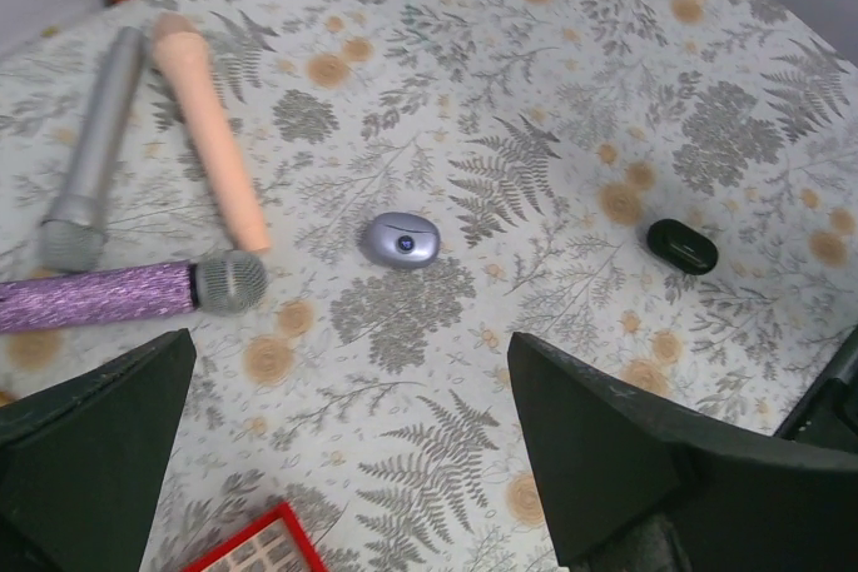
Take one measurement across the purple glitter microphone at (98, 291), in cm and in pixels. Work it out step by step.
Actual size ≈ 3.9 cm
Edges: (96, 272), (103, 323)
Size in the image = √((103 − 96)² + (323 − 272)²) = 51 px
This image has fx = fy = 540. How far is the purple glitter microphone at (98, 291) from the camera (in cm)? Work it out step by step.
Depth = focal length × actual size ÷ size in the image = 540 × 3.9 ÷ 51 = 41.3 cm
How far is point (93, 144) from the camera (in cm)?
44.2
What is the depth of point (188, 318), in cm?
43.9
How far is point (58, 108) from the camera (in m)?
0.481
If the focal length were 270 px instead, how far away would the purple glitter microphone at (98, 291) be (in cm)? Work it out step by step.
Depth = focal length × actual size ÷ size in the image = 270 × 3.9 ÷ 51 = 20.6 cm
